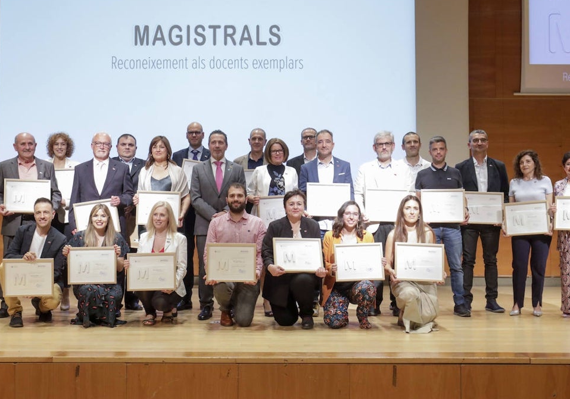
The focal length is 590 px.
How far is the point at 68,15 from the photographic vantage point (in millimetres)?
7027

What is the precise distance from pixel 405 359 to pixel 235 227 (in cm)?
180

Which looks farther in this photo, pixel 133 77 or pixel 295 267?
pixel 133 77

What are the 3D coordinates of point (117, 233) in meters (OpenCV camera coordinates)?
(-1.37, 0.28, 4.77)

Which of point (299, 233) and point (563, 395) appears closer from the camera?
point (563, 395)

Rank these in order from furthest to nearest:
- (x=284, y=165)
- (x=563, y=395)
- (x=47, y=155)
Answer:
1. (x=47, y=155)
2. (x=284, y=165)
3. (x=563, y=395)

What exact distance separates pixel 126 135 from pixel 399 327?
327cm

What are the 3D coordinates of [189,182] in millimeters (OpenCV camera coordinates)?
(-902, -159, 5517)

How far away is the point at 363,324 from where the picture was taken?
179 inches

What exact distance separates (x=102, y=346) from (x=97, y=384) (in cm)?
40

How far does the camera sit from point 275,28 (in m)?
7.10

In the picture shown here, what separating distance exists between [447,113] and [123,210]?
4.21 metres

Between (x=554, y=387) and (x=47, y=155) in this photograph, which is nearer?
(x=554, y=387)

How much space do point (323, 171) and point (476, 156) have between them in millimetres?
1463

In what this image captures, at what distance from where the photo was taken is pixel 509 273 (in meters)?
7.81

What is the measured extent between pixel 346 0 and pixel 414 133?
2464 millimetres

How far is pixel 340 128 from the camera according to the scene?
7.04 metres

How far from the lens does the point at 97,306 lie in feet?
15.0

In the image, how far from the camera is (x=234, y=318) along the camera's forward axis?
186 inches

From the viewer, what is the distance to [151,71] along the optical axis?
702cm

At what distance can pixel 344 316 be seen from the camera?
4.55 meters

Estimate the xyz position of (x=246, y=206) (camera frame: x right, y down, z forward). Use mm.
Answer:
(-350, 68, 5382)

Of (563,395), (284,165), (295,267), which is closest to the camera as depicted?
(563,395)
